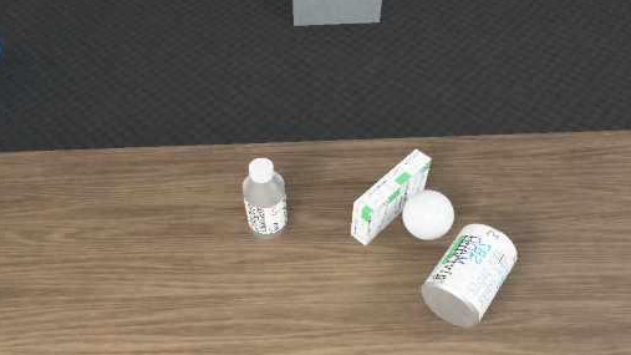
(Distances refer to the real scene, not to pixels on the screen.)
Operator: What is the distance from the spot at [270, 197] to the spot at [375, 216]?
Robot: 138 millimetres
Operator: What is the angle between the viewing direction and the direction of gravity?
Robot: 39°
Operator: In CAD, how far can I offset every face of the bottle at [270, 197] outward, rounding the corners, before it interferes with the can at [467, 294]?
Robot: 201 millimetres
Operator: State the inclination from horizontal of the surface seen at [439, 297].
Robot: 90°
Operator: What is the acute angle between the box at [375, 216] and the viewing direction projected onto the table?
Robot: 45°
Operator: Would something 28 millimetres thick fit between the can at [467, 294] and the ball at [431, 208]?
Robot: no
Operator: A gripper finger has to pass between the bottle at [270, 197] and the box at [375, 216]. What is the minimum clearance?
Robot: 90 millimetres
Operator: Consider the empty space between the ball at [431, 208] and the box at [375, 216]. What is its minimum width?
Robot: 7 millimetres
